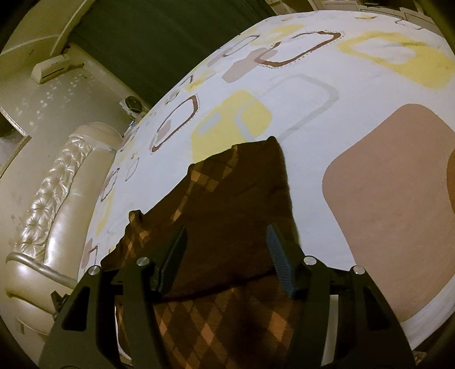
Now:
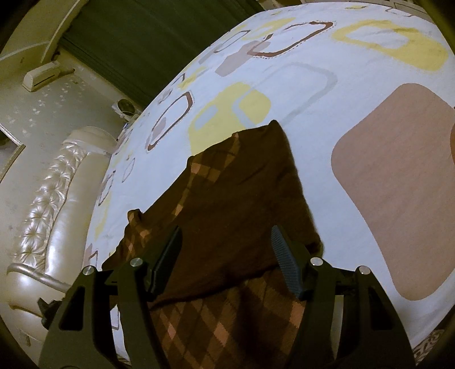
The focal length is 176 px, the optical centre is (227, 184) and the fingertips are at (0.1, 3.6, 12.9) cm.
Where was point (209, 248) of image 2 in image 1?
[202, 253]
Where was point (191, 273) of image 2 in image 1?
[185, 276]
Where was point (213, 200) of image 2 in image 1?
[209, 209]
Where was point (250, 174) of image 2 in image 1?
[245, 188]
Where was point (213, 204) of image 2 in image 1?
[209, 213]
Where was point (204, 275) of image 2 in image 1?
[196, 278]
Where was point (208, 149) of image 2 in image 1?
[209, 158]
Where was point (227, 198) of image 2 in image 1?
[222, 208]
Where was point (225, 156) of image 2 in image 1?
[223, 168]
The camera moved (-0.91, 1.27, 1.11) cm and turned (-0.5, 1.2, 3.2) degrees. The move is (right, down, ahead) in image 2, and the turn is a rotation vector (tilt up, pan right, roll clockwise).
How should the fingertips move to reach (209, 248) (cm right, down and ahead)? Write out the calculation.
Match in image 1: (202, 253)
Lens distortion: small
With the camera's turn undone = (202, 253) rotated by (0.5, -1.2, -3.2) degrees = (202, 253)
Shift in x = 202 - 209 = -7 px, too small to triangulate
Depth: about 18.4 cm
Right of the camera: about -2.0 cm
Down from the camera: about 7.1 cm
Offset = (right, down, depth) - fingertips = (-2.0, 7.1, 18.4) - (0.1, 3.6, 12.9) = (-2.1, 3.5, 5.5) cm
Is that point where the fingertips would close? no
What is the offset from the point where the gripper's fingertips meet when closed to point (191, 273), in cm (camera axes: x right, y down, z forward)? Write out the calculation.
Match in image 1: (185, 276)
Lens distortion: too large to triangulate
Depth: about 18.2 cm
Right of the camera: about -4.2 cm
Down from the camera: about 10.4 cm
Offset = (right, down, depth) - fingertips = (-4.2, 10.4, 18.2) - (0.1, 3.6, 12.9) = (-4.3, 6.8, 5.3) cm
Is that point where the fingertips would close? no
